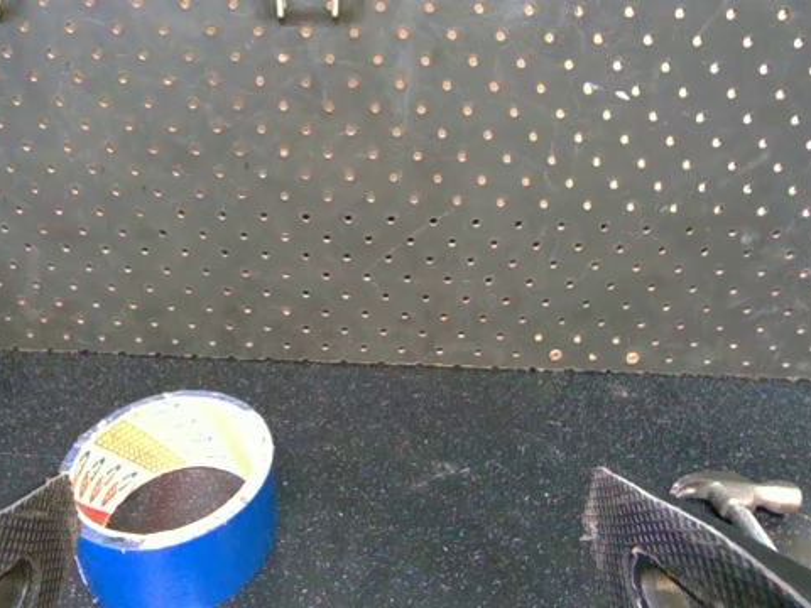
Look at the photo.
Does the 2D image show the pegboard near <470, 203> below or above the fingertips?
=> above
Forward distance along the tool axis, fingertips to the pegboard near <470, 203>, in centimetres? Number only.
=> 24.3
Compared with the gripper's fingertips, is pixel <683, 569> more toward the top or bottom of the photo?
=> bottom
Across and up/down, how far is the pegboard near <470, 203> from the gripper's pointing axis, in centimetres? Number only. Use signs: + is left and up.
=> (-7.6, -2.5)
